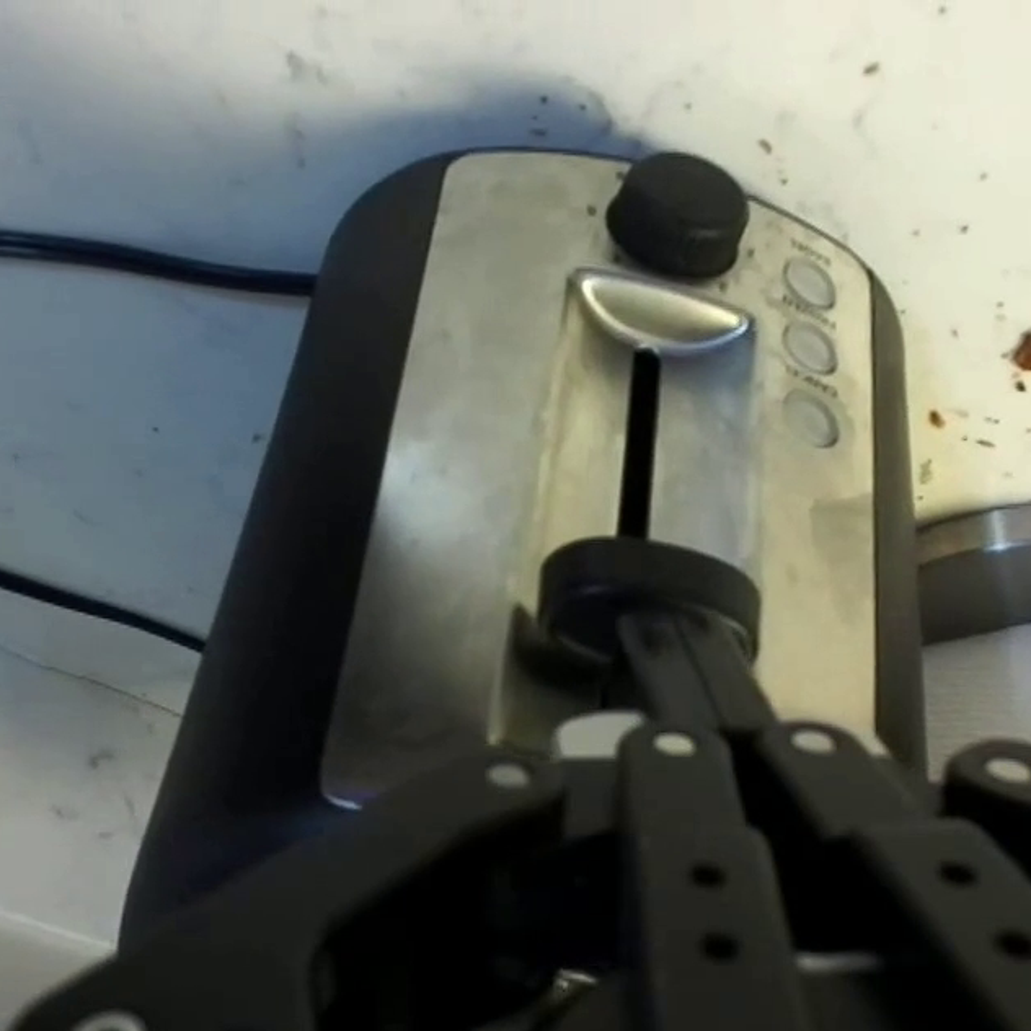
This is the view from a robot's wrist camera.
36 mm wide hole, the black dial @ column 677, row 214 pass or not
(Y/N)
Y
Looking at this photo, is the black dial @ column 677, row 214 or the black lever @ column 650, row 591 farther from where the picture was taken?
black dial
